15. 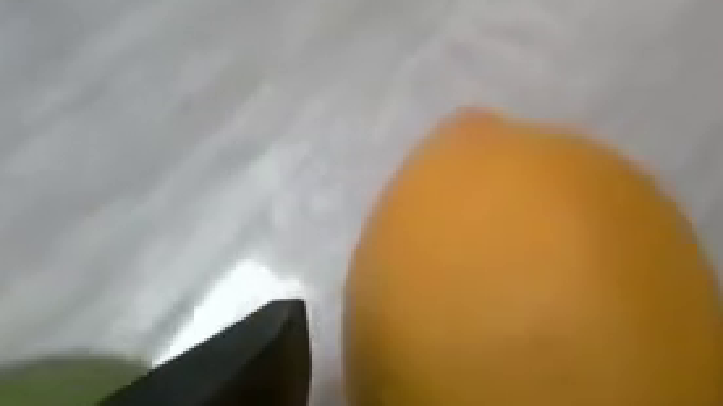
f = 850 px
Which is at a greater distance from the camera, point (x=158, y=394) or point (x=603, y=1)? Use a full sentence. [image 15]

Of the pair point (x=158, y=394) and point (x=603, y=1), the one farther out is point (x=603, y=1).

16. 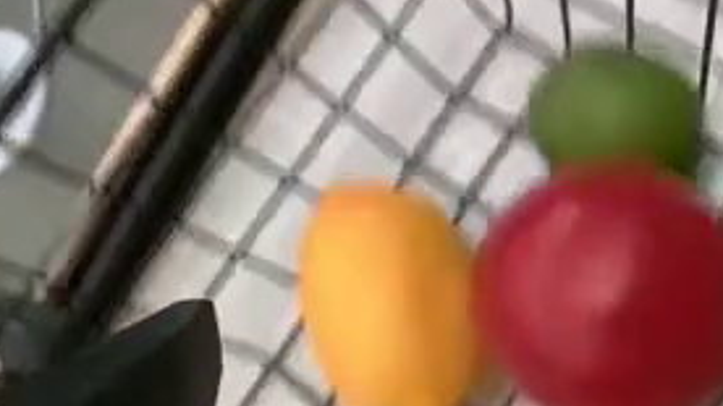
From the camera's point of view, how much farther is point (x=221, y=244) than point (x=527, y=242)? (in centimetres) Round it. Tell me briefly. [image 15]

Depth-wise, point (x=221, y=244) exceeds point (x=527, y=242) by 5cm.

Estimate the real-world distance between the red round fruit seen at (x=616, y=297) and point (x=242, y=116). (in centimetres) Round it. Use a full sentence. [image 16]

In the real scene, the red round fruit seen at (x=616, y=297) and point (x=242, y=116) are separated by 19cm, point to point.

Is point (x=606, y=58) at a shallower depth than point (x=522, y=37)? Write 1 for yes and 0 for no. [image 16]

1

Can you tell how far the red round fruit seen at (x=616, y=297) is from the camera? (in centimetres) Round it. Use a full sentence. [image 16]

In camera coordinates, the red round fruit seen at (x=616, y=297) has a depth of 20cm.

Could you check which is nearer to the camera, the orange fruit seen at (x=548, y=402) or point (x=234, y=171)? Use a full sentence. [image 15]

Of the orange fruit seen at (x=548, y=402) and point (x=234, y=171), the camera is closer to the orange fruit seen at (x=548, y=402).

